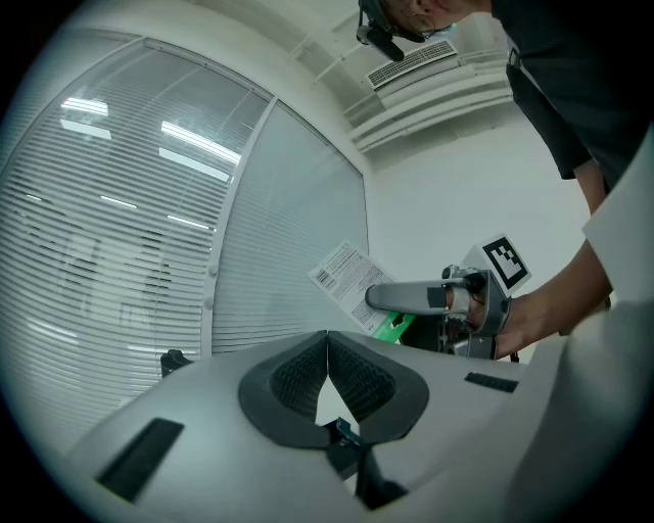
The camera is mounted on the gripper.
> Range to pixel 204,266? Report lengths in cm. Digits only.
44.7
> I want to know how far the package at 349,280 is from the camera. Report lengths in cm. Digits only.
17.2
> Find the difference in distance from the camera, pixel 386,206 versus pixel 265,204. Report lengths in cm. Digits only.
88.5
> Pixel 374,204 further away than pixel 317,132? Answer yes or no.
Yes
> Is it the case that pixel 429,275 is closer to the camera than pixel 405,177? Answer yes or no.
Yes
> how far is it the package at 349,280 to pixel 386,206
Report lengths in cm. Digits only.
161.5
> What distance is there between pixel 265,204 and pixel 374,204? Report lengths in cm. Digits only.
132.0
